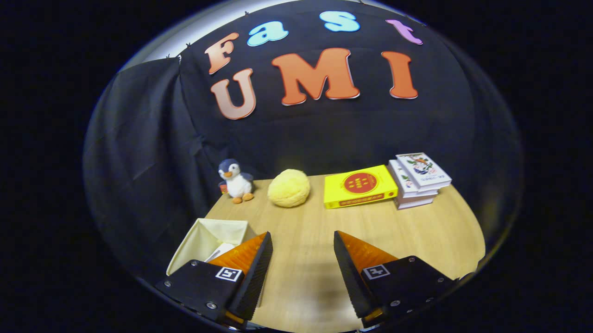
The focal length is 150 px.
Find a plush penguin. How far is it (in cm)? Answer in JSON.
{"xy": [236, 181], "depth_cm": 65.7}
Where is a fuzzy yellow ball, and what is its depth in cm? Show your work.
Position in the image: (288, 188)
Opposite edges: (268, 185), (309, 191)
Size in pixels = √((309 − 268)² + (191 − 185)²) = 41 px
Physical size ≈ 15.8 cm
Distance from the camera = focal length × physical size / size in pixels = 150 × 15.8 / 41 = 57.8 cm
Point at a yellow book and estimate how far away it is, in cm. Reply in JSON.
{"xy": [359, 186], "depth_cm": 52.0}
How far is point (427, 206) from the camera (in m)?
0.39
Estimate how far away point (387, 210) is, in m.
0.45
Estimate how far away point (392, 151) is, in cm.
67.2
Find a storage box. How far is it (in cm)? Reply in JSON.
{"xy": [208, 238], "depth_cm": 35.6}
